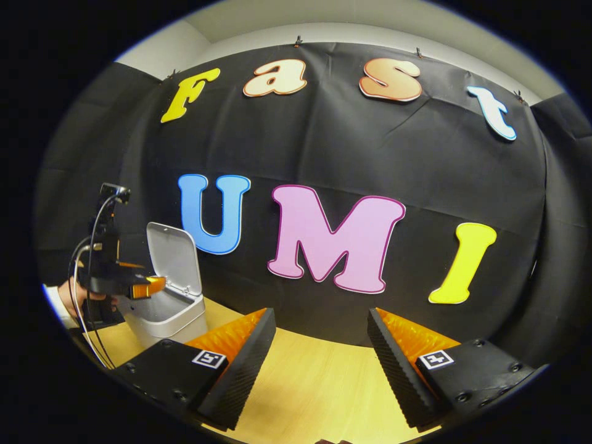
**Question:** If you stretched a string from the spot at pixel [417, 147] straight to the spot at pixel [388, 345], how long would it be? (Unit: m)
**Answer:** 0.524 meters

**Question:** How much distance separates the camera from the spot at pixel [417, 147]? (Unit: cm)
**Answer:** 40.7 centimeters

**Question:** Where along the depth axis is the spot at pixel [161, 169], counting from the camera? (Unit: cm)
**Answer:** 69.6 centimeters

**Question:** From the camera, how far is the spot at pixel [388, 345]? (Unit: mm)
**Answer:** 78 millimeters

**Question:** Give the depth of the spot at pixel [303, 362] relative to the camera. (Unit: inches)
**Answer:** 19.4 inches

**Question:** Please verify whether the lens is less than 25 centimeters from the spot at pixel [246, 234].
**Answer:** No

